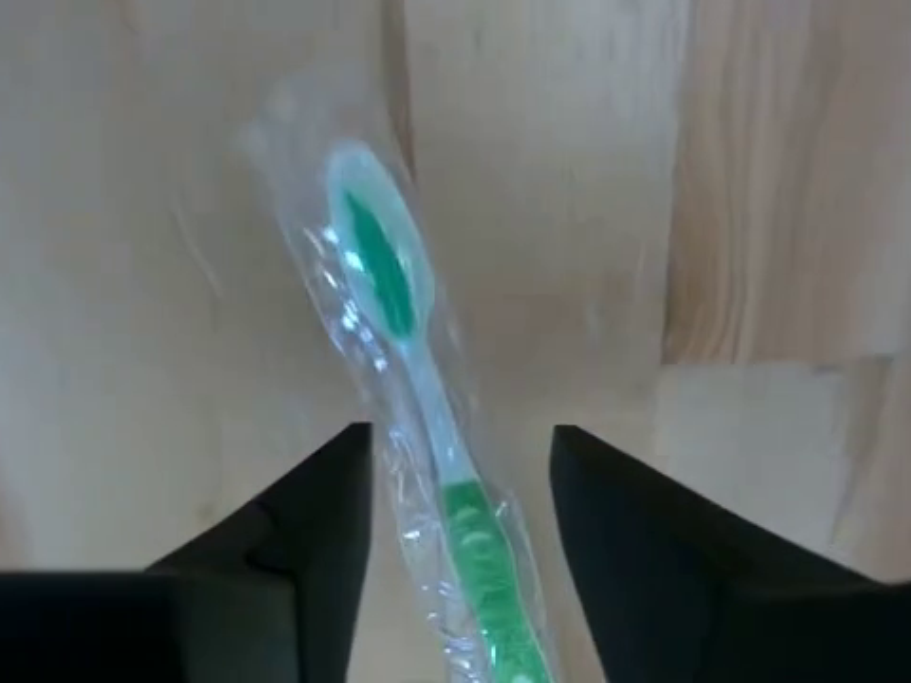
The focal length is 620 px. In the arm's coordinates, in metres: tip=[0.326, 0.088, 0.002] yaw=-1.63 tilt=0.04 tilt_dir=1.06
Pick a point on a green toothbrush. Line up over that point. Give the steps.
Green toothbrush: at (403, 312)
Going straight down, the gripper lands at: (460, 419)
Gap right in the picture ≈ -0.011 m
Gap up in the picture ≈ 0.022 m
Picture right, in the arm's axes = (cos(yaw), sin(yaw)) = (cos(-1.63), sin(-1.63)) = (-0.059, -0.998)
Picture up, in the arm's axes = (-sin(yaw), cos(yaw)) = (0.998, -0.059)
Move = gap right * picture right + gap up * picture up = -0.011 * (-0.059, -0.998) + 0.022 * (0.998, -0.059) = (0.023, 0.010) m
Goal = tip + move = (0.326, 0.088) + (0.023, 0.010) = (0.349, 0.098) m
Distance to move = sqrt(0.023^2 + 0.010^2) = 0.025 m
Lined up before the move (within 0.02 m)? 0.025 >= 0.02, so no
